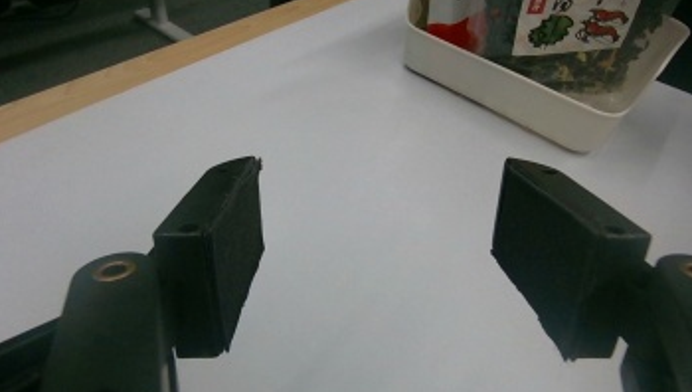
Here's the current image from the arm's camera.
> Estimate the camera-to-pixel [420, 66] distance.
0.447m
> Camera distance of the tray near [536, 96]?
0.381m
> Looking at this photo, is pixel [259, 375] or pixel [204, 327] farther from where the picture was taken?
pixel [259, 375]
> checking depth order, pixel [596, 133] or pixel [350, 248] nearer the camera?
pixel [350, 248]
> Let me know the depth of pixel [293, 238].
0.289m
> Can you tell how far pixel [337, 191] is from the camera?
0.325m
